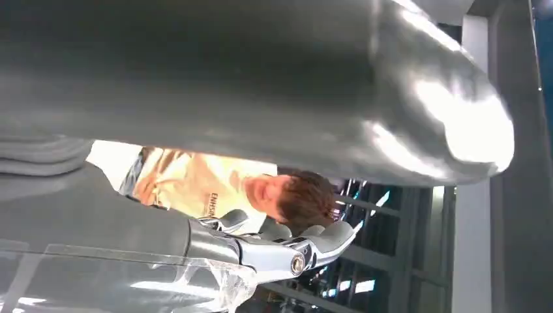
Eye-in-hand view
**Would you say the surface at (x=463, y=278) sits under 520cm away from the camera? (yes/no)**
Yes.

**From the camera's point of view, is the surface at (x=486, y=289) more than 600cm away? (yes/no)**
No.

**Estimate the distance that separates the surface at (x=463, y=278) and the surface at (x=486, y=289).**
213mm.

